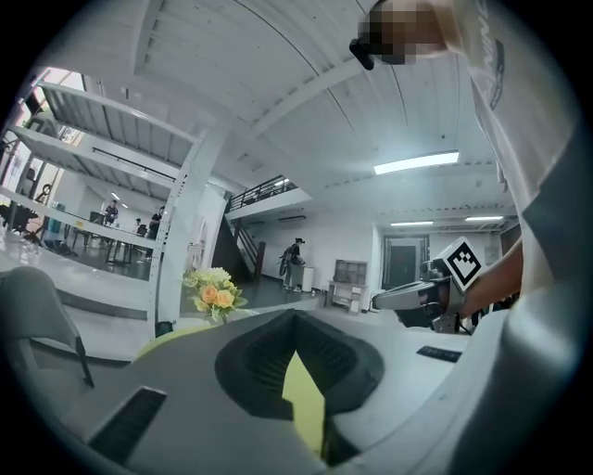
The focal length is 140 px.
Determine the distance from the spot at [347, 283] to the spot at [193, 172]. (in m) No need to be exact.
Answer:
around 3.9 m
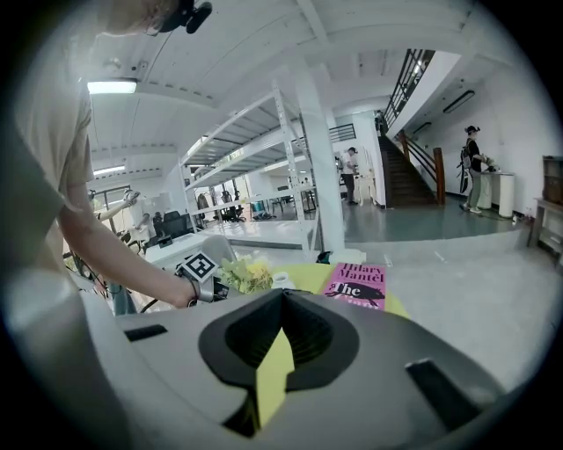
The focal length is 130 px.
Determine the distance from the spot at [175, 198] to the spot at [298, 205]. (in m) No need to be exact.
Answer:
around 5.4 m
